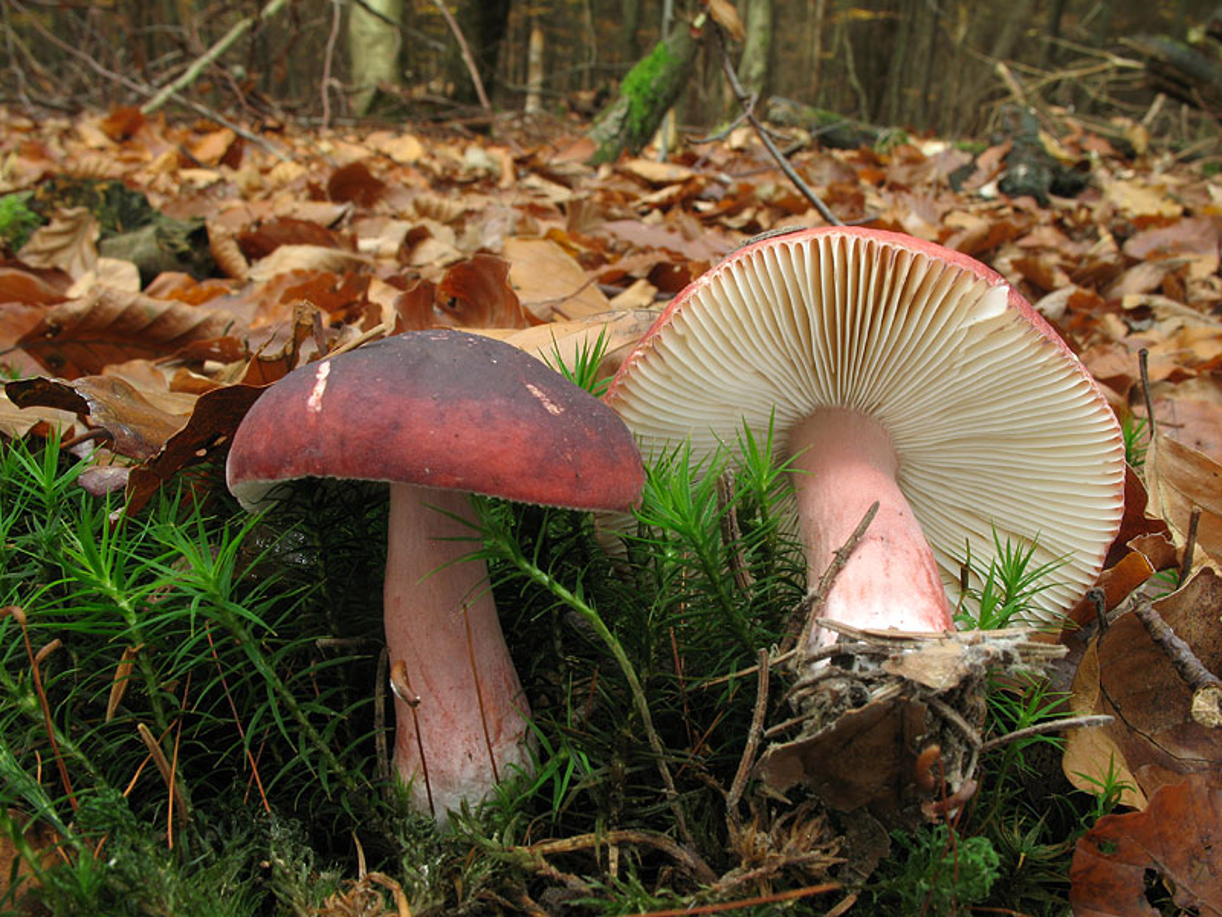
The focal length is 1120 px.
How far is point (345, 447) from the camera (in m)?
0.160
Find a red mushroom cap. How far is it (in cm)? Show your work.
Position in the image: (437, 427)
Opposite edges: (248, 414), (630, 436)
Span in pixels = √((630 − 248)² + (436 − 414)²) = 383 px
Physical span ≈ 5.6 cm
Depth = focal length × physical span / span in pixels = 1120 × 5.6 / 383 = 16.4 cm
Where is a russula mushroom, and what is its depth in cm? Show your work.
Position in the image: (891, 416)
Opposite edges: (675, 301), (1115, 531)
Span in pixels = √((1115 − 675)² + (531 − 301)²) = 496 px
Physical span ≈ 9.6 cm
Depth = focal length × physical span / span in pixels = 1120 × 9.6 / 496 = 21.7 cm
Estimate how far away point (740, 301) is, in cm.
20.5
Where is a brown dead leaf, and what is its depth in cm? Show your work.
Position in the image: (116, 330)
Opposite edges: (17, 344), (232, 317)
Span in pixels = √((232 − 17)² + (344 − 317)²) = 217 px
Physical span ≈ 5.8 cm
Depth = focal length × physical span / span in pixels = 1120 × 5.8 / 217 = 29.9 cm
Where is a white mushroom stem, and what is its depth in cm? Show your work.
Position in the image: (446, 656)
Opposite edges: (425, 488), (471, 803)
Span in pixels = √((471 − 425)² + (803 − 488)²) = 318 px
Physical span ≈ 5.3 cm
Depth = focal length × physical span / span in pixels = 1120 × 5.3 / 318 = 18.7 cm
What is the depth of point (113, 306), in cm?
29.6
